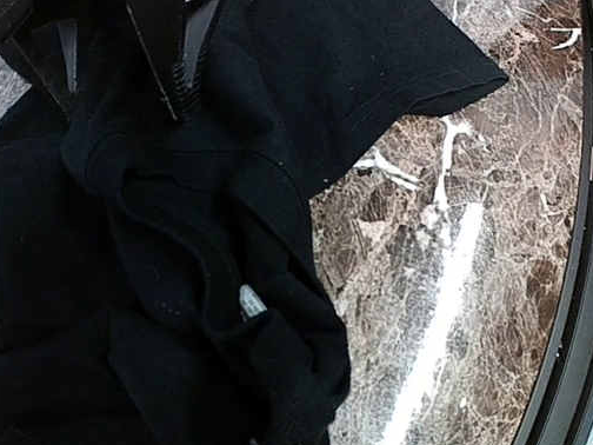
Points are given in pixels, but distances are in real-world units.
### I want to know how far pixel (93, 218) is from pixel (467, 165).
21.3 cm

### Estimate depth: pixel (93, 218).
18.9 cm

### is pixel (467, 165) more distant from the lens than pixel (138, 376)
yes

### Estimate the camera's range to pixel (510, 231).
21.6 cm

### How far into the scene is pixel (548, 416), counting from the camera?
18.6 cm

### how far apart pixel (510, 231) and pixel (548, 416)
11.3 cm

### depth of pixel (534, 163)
22.9 cm

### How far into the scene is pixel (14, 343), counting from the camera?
16.3 cm

